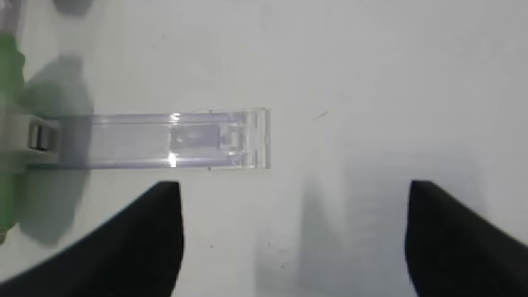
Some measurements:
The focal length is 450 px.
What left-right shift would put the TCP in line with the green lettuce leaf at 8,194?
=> Best guess: 16.0 cm left.
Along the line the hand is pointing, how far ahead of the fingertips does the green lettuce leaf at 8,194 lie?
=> Around 11.6 cm to go.
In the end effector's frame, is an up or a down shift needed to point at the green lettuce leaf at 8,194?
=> Shift down.
